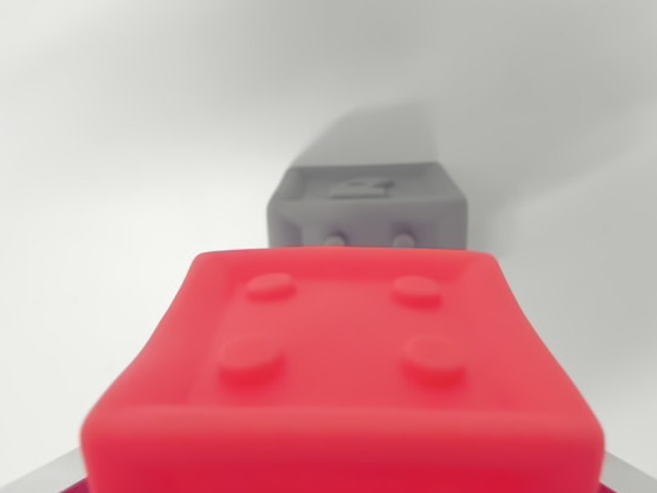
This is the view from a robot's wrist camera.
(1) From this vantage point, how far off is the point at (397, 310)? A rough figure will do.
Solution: 89 mm
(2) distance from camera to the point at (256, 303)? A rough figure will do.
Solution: 90 mm
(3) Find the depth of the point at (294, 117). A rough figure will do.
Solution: 211 mm
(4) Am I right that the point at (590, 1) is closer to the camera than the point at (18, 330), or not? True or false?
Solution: true
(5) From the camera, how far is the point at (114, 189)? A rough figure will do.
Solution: 223 mm
